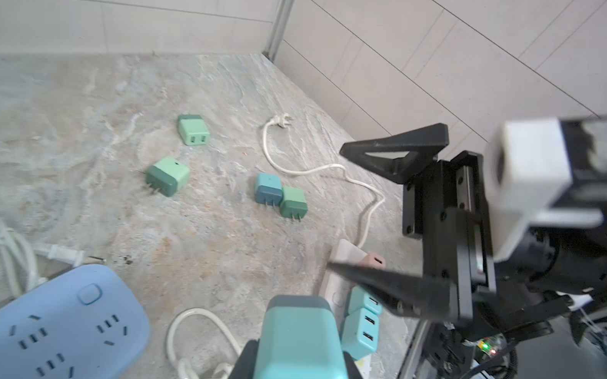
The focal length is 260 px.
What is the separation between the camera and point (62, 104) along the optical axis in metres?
0.376

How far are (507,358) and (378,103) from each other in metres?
0.579

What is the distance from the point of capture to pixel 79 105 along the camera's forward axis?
0.389m

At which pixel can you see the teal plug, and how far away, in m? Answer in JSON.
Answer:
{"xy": [299, 345], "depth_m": 0.076}

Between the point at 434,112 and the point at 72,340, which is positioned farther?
the point at 434,112

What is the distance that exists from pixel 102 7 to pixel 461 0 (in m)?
0.692

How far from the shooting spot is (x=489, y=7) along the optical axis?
1.800 feet

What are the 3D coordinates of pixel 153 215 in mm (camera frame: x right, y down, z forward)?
(-199, 33, 330)

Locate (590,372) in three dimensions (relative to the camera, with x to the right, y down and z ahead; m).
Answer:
(0.561, 0.335, 0.512)

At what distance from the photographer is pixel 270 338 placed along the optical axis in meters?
0.079

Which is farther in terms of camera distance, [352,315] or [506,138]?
[352,315]

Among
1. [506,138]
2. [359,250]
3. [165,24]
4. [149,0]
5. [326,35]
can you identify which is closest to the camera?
[506,138]

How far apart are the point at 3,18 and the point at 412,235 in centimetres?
63.7

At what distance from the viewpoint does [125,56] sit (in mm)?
513

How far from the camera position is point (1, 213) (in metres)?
0.256

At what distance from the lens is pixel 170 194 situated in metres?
0.352

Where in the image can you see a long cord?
(333, 166)

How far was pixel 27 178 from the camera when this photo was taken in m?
0.290

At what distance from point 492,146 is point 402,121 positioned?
1.977 feet
